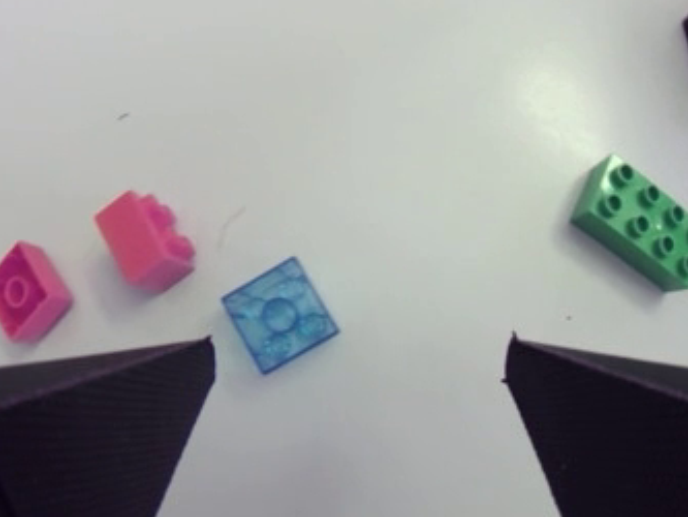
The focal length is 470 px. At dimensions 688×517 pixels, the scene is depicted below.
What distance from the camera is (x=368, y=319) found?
0.183m

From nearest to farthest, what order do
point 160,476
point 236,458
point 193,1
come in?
1. point 160,476
2. point 236,458
3. point 193,1

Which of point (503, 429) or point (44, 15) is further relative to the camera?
point (44, 15)

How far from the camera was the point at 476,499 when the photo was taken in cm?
17.2

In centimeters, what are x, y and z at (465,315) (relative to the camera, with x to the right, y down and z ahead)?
(4.9, 2.3, 18.3)

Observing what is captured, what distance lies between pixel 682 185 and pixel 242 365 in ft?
0.738

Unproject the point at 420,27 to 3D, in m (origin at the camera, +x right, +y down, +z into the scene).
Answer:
(0.036, -0.109, 0.202)

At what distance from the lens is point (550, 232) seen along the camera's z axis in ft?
0.615

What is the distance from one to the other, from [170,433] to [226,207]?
4.56 inches

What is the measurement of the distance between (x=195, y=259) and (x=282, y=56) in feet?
0.325

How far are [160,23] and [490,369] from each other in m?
0.225

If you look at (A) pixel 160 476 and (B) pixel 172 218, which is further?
(B) pixel 172 218

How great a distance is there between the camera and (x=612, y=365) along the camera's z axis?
7.0 cm

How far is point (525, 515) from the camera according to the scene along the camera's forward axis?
170mm

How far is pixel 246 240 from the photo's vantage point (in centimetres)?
18.8

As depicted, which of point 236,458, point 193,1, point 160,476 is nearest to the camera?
point 160,476

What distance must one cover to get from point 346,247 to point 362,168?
0.034 m

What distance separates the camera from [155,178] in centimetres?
19.3

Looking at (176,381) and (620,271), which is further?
(620,271)

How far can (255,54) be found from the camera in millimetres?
201

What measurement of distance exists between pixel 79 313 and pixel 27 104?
0.389ft

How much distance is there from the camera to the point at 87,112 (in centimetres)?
19.8

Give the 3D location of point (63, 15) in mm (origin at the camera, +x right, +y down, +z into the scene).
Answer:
(-164, -136, 208)
